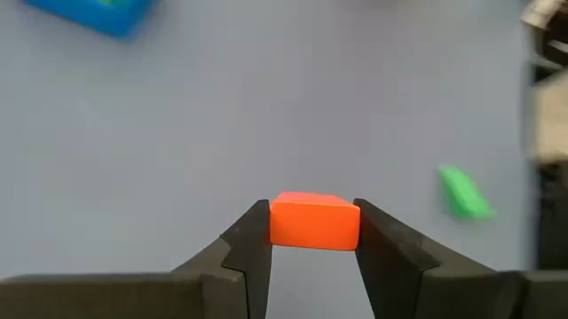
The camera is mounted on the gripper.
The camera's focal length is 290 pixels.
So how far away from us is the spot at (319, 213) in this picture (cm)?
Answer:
9.8
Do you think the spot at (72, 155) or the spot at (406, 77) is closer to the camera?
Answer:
spot at (72, 155)
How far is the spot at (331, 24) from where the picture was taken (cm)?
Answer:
38.7
